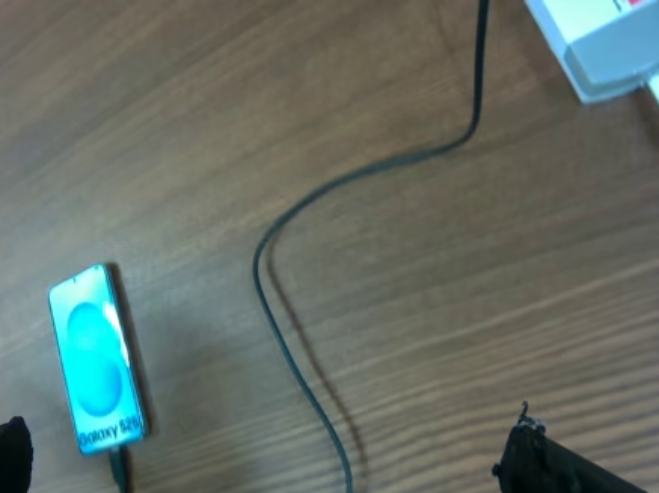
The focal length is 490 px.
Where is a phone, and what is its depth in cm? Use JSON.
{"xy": [85, 306], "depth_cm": 40.5}
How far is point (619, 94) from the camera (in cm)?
27.6
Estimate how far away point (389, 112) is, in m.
0.330
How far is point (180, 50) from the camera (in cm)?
41.1
